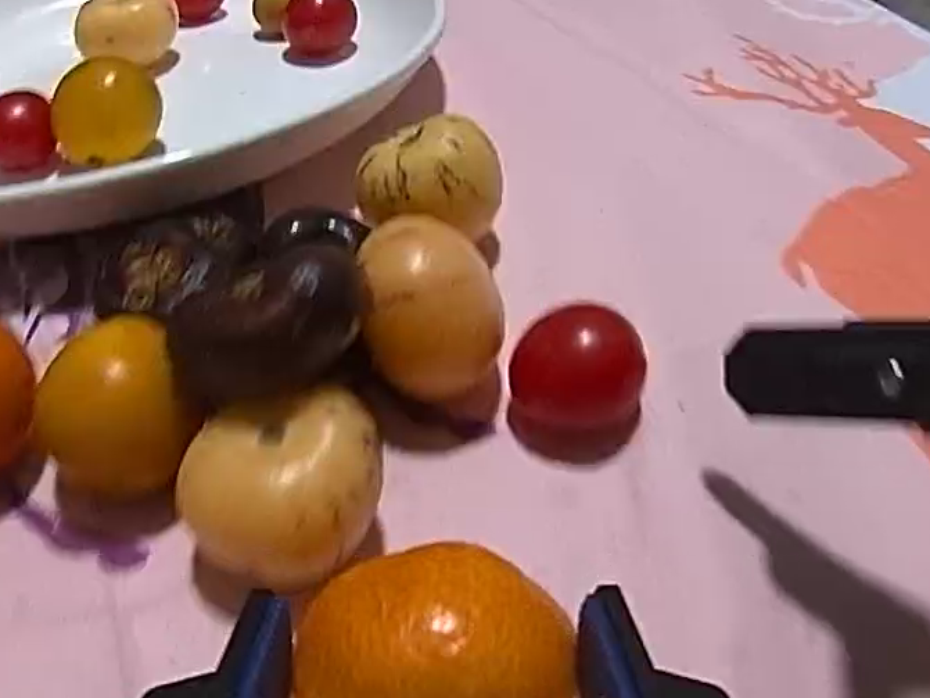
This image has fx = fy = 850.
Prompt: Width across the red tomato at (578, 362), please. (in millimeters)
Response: 31

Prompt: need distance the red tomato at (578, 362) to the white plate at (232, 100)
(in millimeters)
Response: 187

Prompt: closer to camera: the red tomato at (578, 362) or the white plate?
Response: red tomato

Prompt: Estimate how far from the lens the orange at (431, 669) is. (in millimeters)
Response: 114

